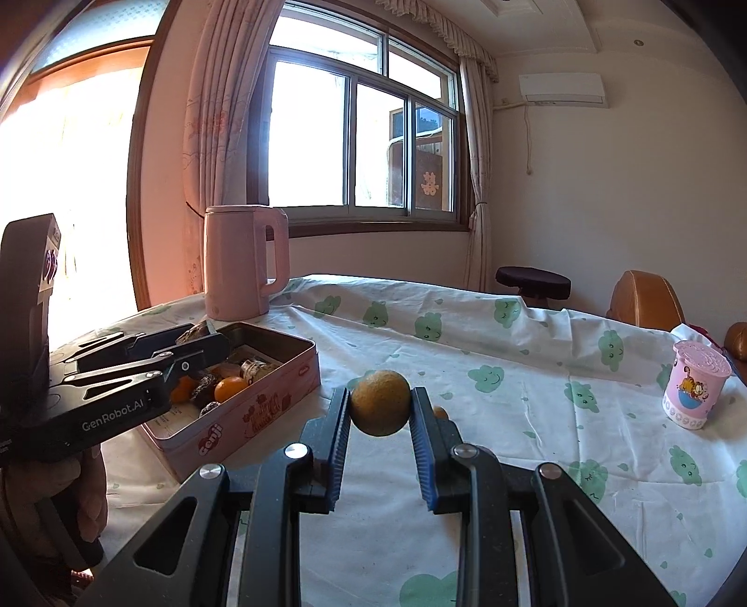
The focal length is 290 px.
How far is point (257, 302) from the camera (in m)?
0.52
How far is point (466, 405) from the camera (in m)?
0.27
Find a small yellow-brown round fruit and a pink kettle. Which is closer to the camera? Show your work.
Small yellow-brown round fruit: pixel (379, 403), depth: about 10.7 cm
Pink kettle: pixel (237, 287), depth: about 48.4 cm
Comparison: 10.7 < 48.4
Closer to the camera: small yellow-brown round fruit
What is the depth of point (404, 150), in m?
1.72
